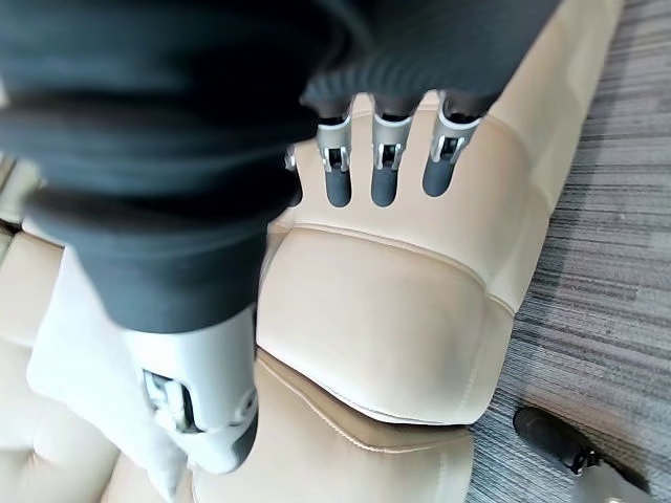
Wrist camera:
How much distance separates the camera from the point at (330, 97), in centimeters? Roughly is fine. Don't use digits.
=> eight centimetres
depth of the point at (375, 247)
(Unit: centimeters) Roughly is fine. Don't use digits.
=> forty-one centimetres
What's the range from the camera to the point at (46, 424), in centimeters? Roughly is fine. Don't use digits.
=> seventy-three centimetres
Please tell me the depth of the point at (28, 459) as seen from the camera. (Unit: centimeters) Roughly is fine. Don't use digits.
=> seventy-two centimetres
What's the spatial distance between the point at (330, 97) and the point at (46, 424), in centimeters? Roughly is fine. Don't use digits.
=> ninety-eight centimetres
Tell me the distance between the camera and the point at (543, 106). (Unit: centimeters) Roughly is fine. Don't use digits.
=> forty-five centimetres
